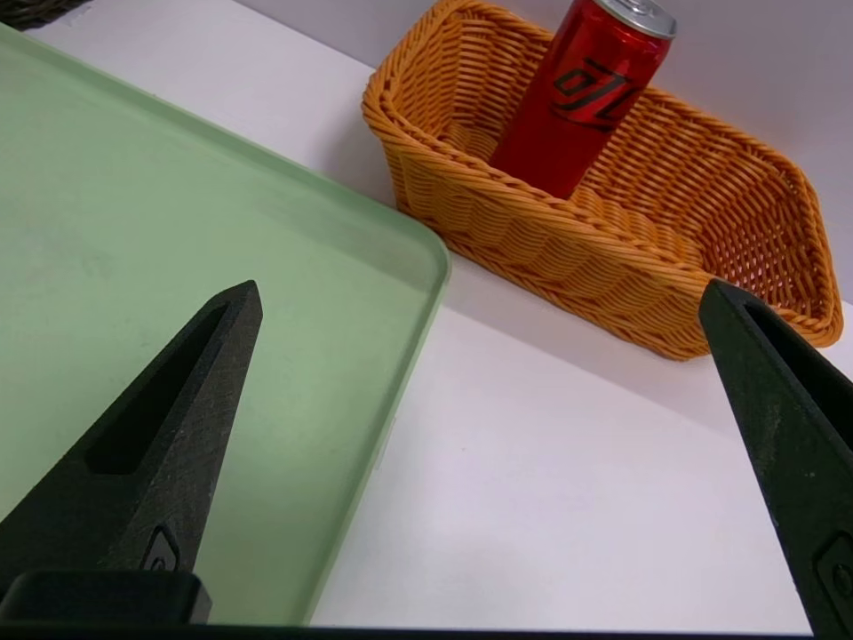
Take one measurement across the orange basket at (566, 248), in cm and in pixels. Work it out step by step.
Real span ≈ 29.3 cm
Opposite edges: (372, 75), (842, 319)
Span in pixels = √((842 - 372)² + (319 - 75)²) = 530 px
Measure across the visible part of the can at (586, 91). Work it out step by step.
Real span ≈ 5.4 cm
Opposite edges: (539, 66), (628, 114)
Span in pixels = √((628 - 539)² + (114 - 66)²) = 101 px
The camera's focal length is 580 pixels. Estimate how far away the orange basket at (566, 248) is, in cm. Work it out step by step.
Depth = focal length · real span / span in pixels = 580 · 29.3 / 530 = 32.1 cm
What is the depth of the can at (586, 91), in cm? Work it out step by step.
Depth = focal length · real span / span in pixels = 580 · 5.4 / 101 = 31.0 cm
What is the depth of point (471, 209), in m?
0.329
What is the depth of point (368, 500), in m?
0.265
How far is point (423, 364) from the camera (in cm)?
32.0
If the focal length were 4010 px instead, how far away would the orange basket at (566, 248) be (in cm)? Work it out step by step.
Depth = focal length · real span / span in pixels = 4010 · 29.3 / 530 = 221.7 cm
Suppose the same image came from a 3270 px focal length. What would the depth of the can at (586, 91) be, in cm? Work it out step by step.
Depth = focal length · real span / span in pixels = 3270 · 5.4 / 101 = 174.8 cm
